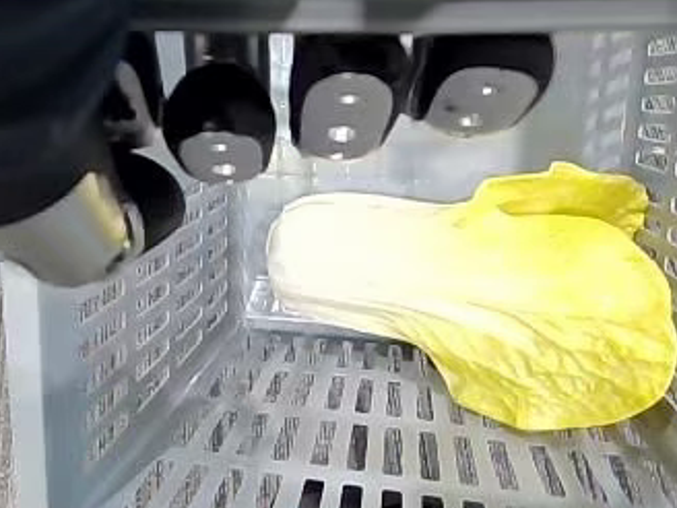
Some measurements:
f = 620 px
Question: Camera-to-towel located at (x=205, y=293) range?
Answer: Towel not found

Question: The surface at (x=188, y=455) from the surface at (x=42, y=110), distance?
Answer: 23.4 cm

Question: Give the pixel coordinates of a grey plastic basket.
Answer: (x=116, y=352)

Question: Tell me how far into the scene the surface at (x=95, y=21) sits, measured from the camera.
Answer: 5.6 cm

